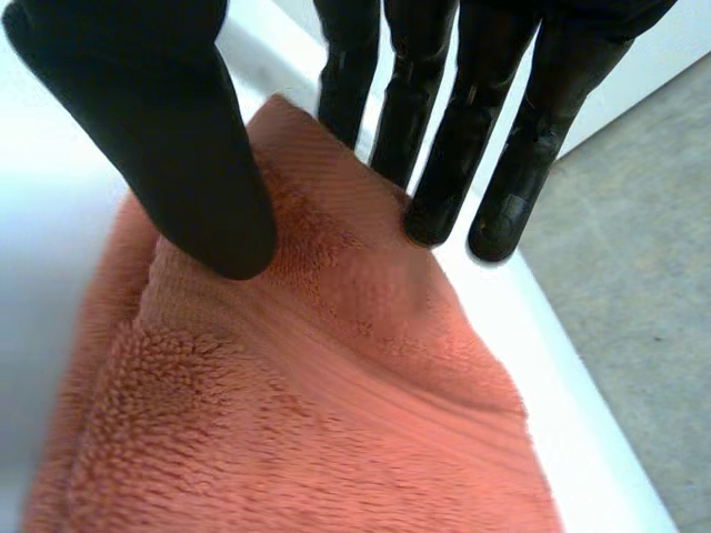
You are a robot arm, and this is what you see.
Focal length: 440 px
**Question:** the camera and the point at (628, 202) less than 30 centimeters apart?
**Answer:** nope

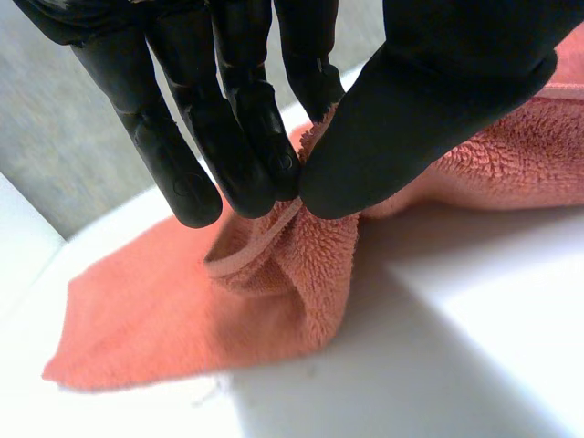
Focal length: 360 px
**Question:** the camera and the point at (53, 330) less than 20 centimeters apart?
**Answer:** nope

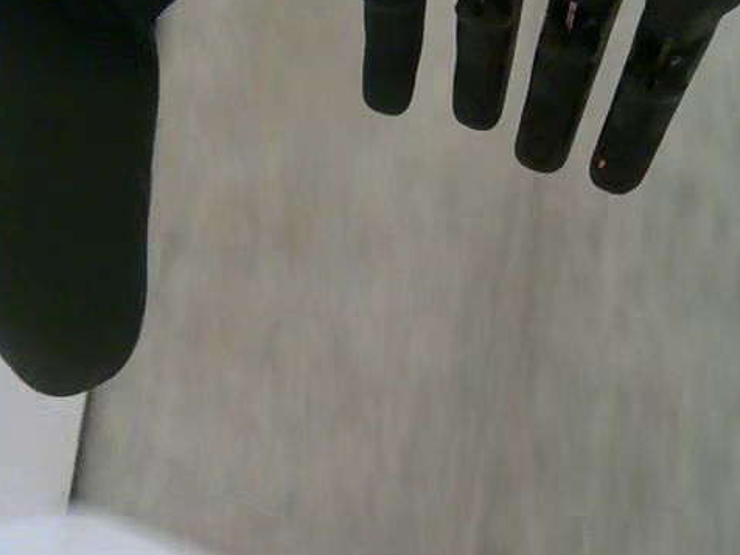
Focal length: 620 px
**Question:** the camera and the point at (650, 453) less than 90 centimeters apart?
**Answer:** yep

